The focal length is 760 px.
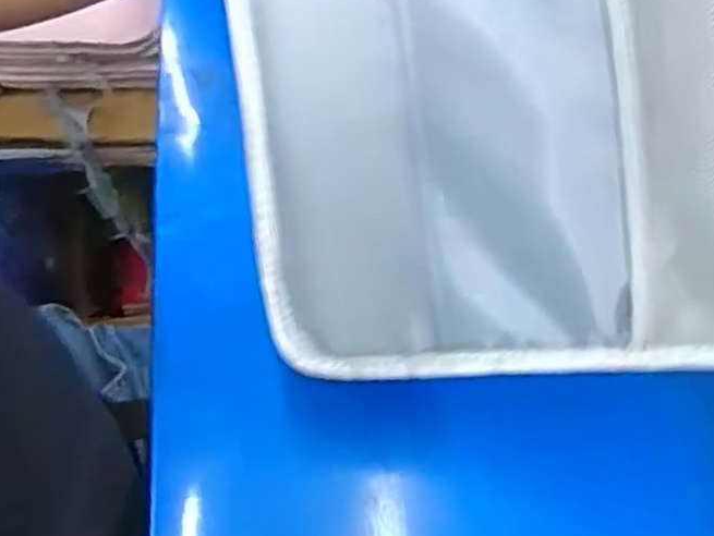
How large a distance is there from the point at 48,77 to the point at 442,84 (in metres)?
0.47

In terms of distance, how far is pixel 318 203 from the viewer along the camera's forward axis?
338 millimetres

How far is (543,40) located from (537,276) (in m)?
0.10

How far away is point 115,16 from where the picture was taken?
59.2cm

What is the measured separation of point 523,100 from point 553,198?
42 millimetres

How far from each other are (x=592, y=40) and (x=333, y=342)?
177mm

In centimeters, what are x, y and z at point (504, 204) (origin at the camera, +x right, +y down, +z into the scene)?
(6.2, -2.7, 31.1)

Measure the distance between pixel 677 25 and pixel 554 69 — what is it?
0.05 meters

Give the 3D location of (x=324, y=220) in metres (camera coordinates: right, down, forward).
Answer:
(-0.014, -0.022, 0.340)

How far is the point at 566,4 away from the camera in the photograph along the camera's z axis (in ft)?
0.91

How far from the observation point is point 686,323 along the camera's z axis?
0.31 meters

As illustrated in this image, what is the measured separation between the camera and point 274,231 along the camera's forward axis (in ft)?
1.14

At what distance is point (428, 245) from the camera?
13.14 inches

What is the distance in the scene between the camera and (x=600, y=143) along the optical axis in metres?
0.29

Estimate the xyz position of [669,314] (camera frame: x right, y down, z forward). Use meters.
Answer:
(0.131, 0.019, 0.312)

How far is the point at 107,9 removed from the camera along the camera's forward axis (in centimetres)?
58.5

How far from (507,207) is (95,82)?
1.559 ft

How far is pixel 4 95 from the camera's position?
0.67 meters
